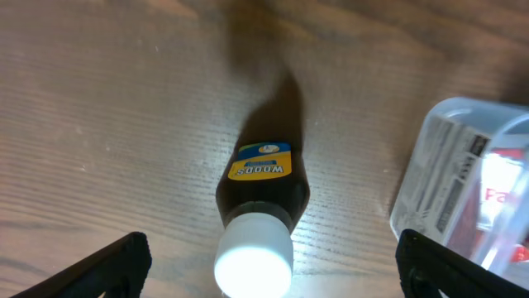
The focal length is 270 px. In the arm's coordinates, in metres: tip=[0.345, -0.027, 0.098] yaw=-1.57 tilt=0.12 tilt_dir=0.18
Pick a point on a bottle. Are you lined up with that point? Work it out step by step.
Bottle: pixel (263, 185)
Spot straight below the gripper: (264, 241)
Error right in the picture ~ -0.002 m
Error up in the picture ~ 0.003 m
Picture right, in the arm's axes = (cos(yaw), sin(yaw)) = (cos(-1.57), sin(-1.57)) = (0.001, -1.000)
Picture up, in the arm's axes = (-sin(yaw), cos(yaw)) = (1.000, 0.001)
Move = error right * picture right + error up * picture up = -0.002 * (0.001, -1.000) + 0.003 * (1.000, 0.001) = (0.003, 0.002) m
Goal = tip + move = (0.345, -0.027) + (0.003, 0.002) = (0.348, -0.025) m
Length of the move = sqrt(0.003**2 + 0.002**2) = 0.004 m
Lined up (within 0.02 m)? 0.004 < 0.02, so yes
